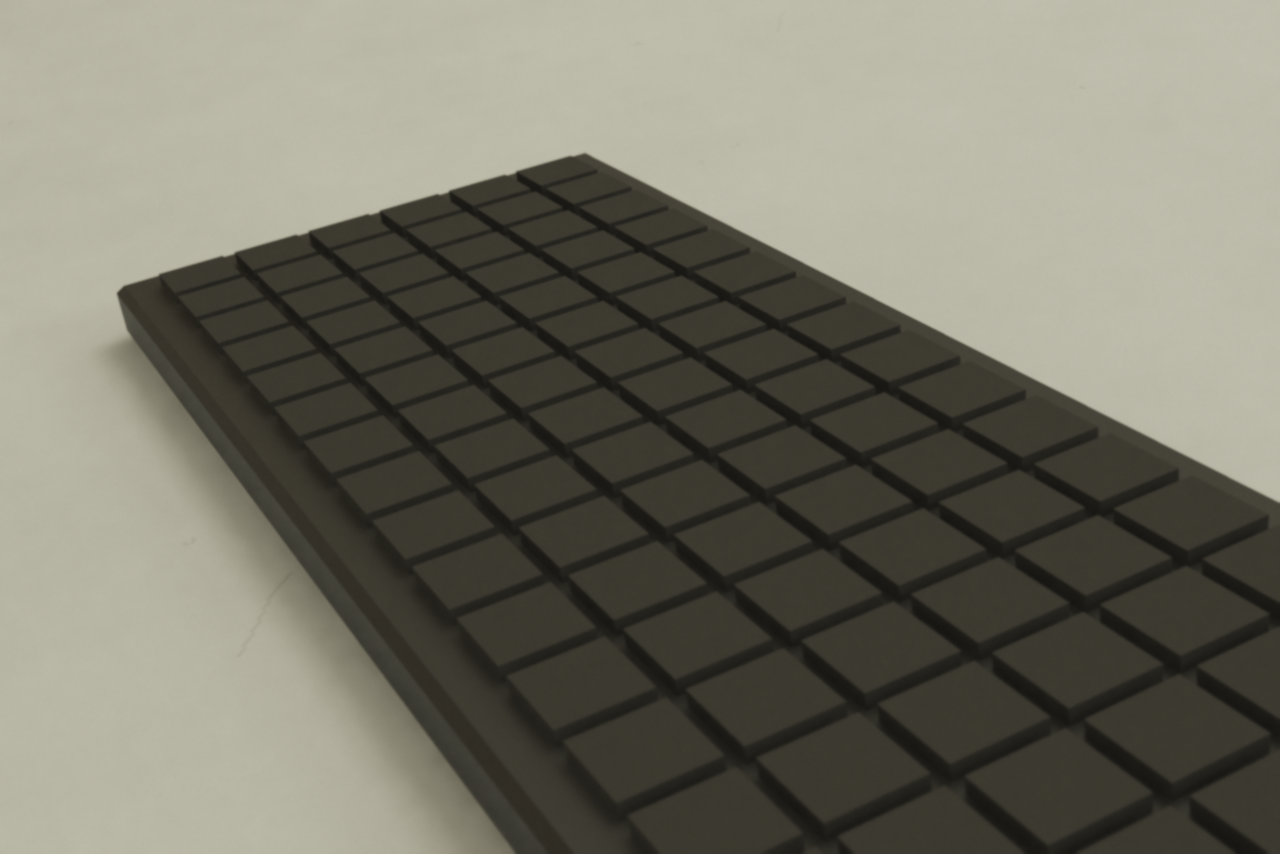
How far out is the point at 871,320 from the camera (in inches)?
13.62

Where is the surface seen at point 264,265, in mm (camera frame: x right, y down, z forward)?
(-89, -38, 419)

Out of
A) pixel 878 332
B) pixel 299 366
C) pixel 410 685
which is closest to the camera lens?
pixel 410 685

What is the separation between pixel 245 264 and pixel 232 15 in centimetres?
36.4

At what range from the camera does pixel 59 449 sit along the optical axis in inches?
15.05

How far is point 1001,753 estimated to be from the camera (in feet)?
0.743

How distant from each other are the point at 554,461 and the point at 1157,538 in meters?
0.104

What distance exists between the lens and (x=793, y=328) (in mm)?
348

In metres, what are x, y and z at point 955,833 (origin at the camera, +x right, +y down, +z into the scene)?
(0.038, 0.049, 0.211)

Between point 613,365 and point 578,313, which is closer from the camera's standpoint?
point 613,365

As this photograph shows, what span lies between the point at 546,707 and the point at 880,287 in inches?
7.32

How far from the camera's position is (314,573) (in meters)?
0.310

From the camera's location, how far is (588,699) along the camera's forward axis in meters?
0.245

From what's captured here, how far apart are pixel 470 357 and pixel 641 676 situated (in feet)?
0.402

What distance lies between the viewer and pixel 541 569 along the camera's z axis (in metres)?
0.284

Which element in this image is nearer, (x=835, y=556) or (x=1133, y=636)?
(x=1133, y=636)

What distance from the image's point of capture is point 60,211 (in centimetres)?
53.5

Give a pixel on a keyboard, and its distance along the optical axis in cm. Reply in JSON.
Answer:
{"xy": [732, 538], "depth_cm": 27.9}
